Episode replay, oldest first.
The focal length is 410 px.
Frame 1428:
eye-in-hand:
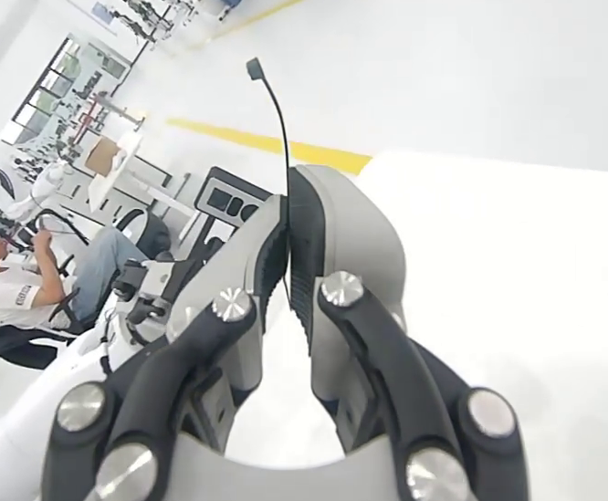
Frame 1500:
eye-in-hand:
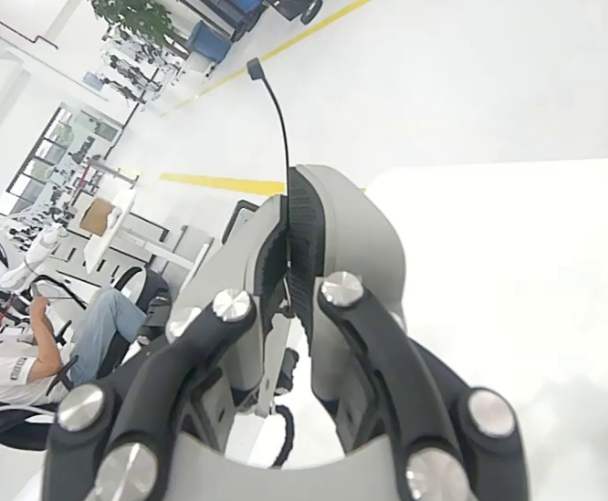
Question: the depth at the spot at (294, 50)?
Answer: 3.26 m

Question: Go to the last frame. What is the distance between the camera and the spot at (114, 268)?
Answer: 3.19 m

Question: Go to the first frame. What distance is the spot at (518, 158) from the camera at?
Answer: 1.28 m

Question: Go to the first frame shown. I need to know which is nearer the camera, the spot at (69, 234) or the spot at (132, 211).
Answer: the spot at (69, 234)

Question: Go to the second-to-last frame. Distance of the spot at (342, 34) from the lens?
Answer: 2.49 m

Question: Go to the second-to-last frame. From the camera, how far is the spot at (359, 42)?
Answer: 2.28 m

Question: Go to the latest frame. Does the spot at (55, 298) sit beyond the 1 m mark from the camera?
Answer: yes

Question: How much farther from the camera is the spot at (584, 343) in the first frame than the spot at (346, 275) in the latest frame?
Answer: 0.26 m

